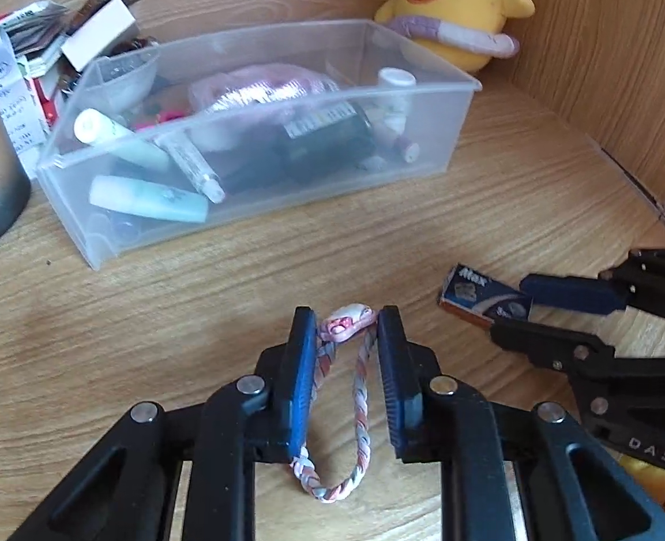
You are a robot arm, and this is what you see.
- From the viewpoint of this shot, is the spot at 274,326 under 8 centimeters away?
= nope
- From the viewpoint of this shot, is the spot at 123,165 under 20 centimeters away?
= yep
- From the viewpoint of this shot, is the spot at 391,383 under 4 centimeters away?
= nope
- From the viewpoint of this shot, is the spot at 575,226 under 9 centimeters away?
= nope
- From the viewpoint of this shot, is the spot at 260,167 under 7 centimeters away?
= nope
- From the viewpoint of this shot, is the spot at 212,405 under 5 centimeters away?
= nope
